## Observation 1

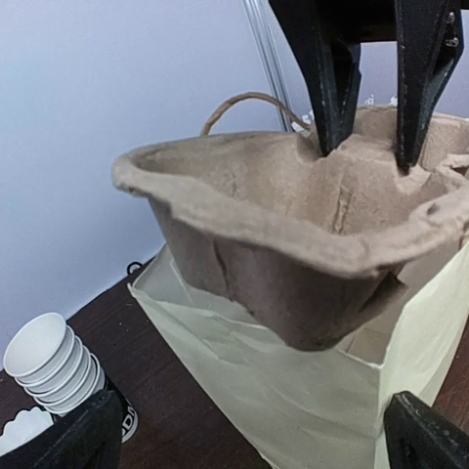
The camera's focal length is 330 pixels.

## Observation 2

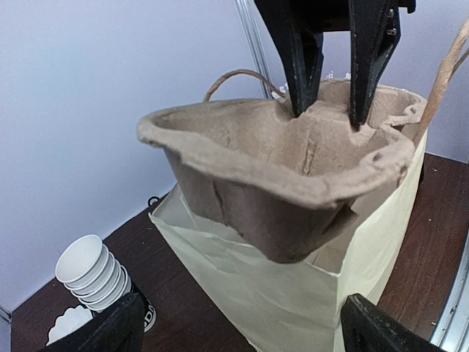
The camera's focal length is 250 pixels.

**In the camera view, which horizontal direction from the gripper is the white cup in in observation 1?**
left

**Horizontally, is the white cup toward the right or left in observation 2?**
left

